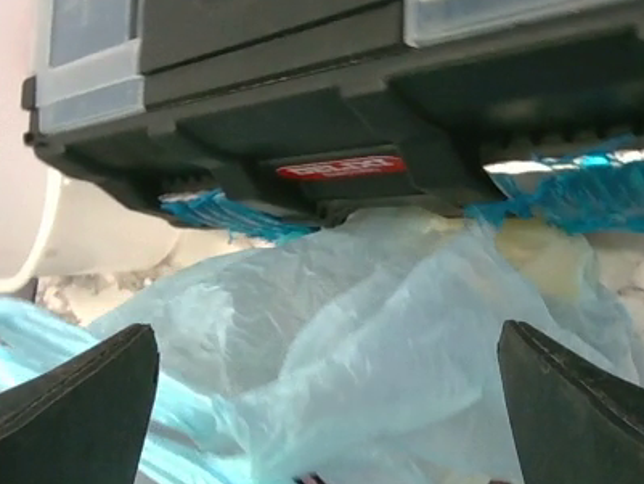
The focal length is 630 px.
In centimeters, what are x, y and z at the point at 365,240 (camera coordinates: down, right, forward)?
(-0.1, 2.3, 33.1)

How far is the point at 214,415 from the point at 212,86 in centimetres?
14.8

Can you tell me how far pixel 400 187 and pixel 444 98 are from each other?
3.77 inches

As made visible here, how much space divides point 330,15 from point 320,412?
5.42 inches

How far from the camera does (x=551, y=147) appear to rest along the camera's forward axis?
0.762ft

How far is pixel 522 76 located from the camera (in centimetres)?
19.5

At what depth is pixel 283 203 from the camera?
0.341m

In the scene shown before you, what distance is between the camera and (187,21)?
286 millimetres

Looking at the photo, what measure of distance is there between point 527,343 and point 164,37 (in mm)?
237

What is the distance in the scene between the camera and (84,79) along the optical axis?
13.48 inches

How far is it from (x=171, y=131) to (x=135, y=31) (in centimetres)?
6.2

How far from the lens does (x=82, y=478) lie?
105 mm

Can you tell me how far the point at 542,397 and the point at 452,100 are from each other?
132 millimetres

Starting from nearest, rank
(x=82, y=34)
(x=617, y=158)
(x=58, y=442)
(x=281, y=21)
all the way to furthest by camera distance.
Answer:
(x=58, y=442)
(x=617, y=158)
(x=281, y=21)
(x=82, y=34)

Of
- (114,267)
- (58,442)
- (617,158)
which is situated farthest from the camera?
(114,267)

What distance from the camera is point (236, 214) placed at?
1.228 feet

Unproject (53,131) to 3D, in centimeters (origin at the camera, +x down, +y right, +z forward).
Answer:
(-6.2, -15.1, 36.2)

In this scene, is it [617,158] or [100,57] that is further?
[100,57]

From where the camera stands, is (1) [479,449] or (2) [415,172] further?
(2) [415,172]

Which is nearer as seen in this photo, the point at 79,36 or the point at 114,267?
the point at 79,36

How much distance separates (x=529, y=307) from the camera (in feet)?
0.856

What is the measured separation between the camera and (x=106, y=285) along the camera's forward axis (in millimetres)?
691

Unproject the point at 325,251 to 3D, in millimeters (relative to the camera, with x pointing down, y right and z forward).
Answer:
(5, 2, 320)
